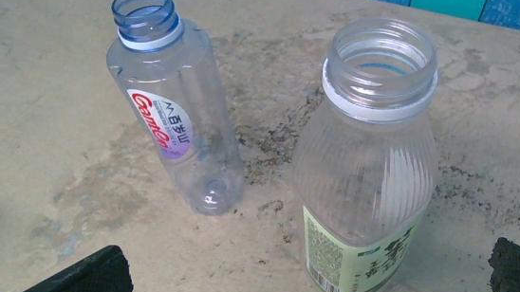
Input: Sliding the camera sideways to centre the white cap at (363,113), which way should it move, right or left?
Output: Right.
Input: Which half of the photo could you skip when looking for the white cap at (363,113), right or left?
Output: Left.
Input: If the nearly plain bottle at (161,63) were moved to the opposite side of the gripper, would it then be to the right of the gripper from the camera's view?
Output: Yes.
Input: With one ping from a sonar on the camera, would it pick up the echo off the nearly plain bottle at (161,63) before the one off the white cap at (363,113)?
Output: No.
